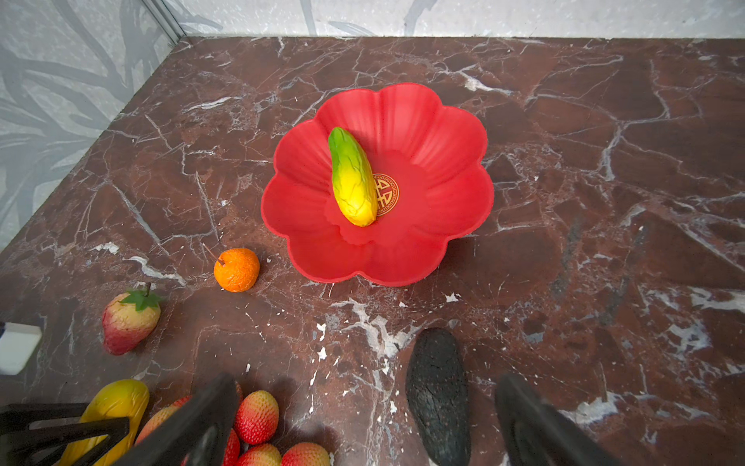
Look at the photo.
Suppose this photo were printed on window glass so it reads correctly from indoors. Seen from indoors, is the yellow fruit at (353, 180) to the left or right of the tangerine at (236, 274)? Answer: Right.
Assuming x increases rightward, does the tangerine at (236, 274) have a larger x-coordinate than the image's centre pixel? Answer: No.
